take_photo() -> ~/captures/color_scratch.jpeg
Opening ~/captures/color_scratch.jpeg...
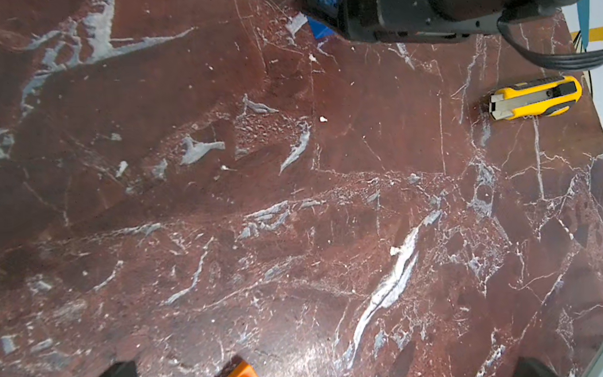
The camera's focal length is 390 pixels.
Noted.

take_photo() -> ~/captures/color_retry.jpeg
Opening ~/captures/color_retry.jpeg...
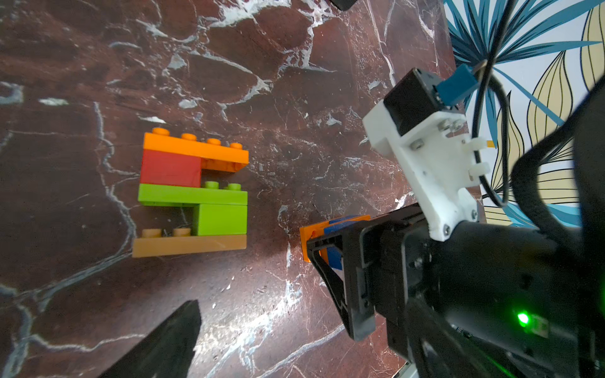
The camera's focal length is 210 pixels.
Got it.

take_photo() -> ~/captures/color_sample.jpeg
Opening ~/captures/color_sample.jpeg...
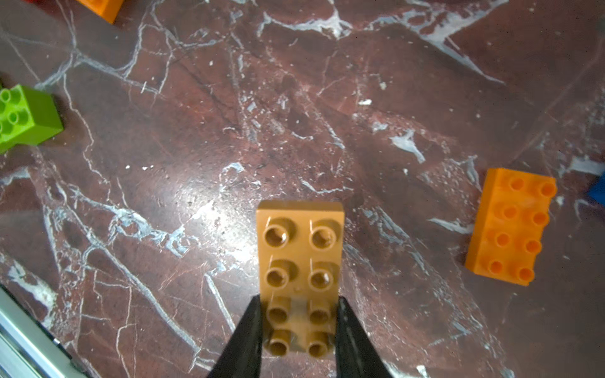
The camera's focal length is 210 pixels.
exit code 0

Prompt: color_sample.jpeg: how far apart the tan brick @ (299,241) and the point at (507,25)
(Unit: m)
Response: 0.184 m.

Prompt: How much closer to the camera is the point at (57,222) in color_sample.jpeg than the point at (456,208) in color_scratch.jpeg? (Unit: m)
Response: 0.126 m.

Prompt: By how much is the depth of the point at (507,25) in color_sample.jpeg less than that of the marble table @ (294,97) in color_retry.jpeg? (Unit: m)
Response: 0.097 m.

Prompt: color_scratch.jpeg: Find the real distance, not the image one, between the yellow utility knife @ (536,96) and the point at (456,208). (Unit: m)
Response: 0.151 m.

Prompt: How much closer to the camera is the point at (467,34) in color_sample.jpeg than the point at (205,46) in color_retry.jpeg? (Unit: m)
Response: 0.046 m.

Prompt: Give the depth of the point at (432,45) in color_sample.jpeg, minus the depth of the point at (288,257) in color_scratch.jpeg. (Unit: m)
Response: -0.097 m.

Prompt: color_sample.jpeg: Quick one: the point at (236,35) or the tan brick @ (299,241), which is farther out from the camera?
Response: The point at (236,35).

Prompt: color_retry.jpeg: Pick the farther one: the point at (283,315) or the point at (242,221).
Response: The point at (283,315).

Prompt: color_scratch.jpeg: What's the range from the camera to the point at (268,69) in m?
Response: 0.243 m.

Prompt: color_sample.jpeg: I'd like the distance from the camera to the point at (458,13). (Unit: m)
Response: 0.138 m.

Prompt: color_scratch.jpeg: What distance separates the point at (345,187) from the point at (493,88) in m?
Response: 0.196 m.

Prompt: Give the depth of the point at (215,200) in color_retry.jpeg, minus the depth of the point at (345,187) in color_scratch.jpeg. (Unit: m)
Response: -0.119 m.

